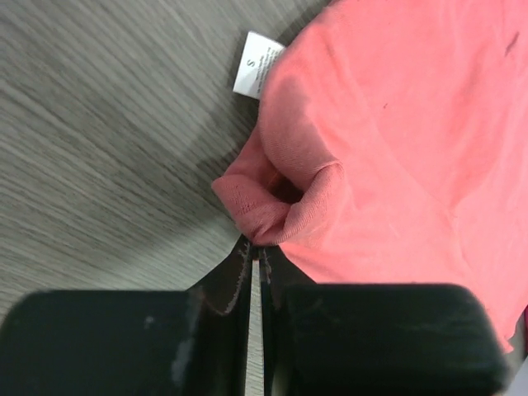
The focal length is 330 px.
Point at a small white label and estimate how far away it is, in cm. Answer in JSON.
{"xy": [261, 53], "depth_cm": 13.8}
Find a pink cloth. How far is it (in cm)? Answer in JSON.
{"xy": [393, 115], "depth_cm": 20.0}
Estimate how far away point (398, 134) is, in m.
0.208
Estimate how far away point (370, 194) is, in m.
0.207
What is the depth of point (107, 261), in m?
0.137
